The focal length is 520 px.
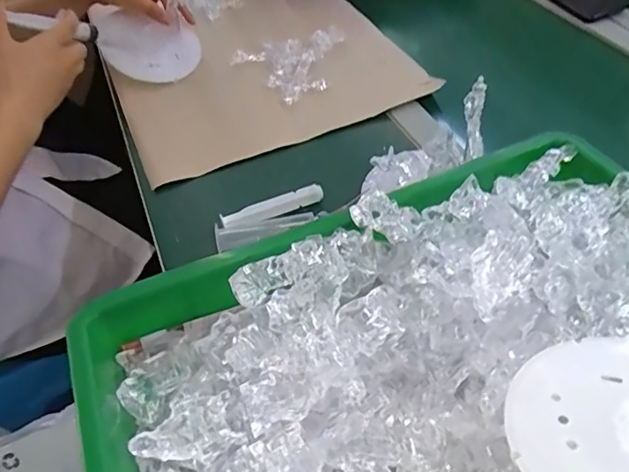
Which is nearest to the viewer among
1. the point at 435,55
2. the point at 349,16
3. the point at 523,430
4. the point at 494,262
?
the point at 523,430

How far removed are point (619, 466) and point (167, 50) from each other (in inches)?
26.31

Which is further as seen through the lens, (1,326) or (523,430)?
(1,326)

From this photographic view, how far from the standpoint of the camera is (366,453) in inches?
12.36

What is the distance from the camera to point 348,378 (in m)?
0.34

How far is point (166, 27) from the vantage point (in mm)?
693

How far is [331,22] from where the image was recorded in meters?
0.75

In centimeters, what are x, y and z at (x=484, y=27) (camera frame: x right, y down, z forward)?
(29.5, -36.0, 90.7)

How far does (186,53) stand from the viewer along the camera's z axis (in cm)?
72.0

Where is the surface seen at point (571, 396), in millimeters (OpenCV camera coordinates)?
(146, 92, 299)

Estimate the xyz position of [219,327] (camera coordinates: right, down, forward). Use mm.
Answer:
(-64, 62, 357)

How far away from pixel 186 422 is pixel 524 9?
833mm

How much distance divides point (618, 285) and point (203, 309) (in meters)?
0.28

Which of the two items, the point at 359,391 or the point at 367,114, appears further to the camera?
the point at 367,114

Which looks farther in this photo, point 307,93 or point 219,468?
point 307,93

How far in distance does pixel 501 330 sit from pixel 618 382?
0.228 ft

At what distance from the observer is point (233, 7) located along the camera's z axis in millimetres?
787

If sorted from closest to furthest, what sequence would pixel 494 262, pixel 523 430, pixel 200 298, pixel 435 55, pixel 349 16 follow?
pixel 523 430 → pixel 494 262 → pixel 200 298 → pixel 349 16 → pixel 435 55

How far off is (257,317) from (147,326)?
0.08 meters

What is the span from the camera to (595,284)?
346 millimetres

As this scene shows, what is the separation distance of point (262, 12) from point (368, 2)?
237mm

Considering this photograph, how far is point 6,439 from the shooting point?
60.3 centimetres

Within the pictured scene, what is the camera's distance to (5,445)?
0.60m
